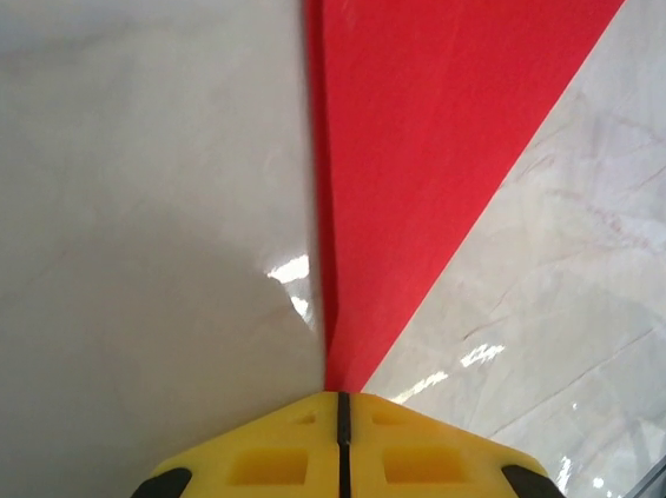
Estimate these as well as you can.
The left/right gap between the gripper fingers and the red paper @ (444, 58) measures 19 mm to the right.
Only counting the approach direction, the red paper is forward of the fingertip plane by 24 mm.
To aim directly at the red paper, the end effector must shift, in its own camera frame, up.
